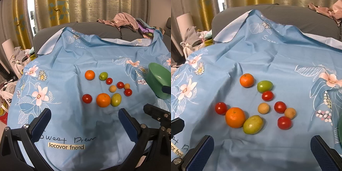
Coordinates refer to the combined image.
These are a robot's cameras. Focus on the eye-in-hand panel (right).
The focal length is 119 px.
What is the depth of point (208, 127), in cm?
24.6
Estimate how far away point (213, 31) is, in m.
0.62
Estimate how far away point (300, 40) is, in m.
0.52
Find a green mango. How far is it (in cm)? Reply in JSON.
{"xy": [253, 124], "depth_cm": 22.8}
